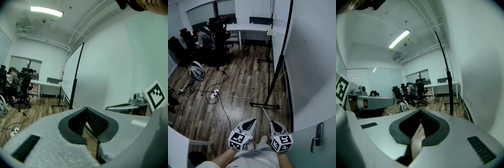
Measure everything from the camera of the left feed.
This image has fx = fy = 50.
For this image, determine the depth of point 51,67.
around 242.4 cm
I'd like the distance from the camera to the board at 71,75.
around 79.5 cm
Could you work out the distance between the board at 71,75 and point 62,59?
around 259.4 cm
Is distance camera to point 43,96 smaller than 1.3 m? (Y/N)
N
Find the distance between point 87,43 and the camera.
around 179.9 cm
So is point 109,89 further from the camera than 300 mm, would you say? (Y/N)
Y
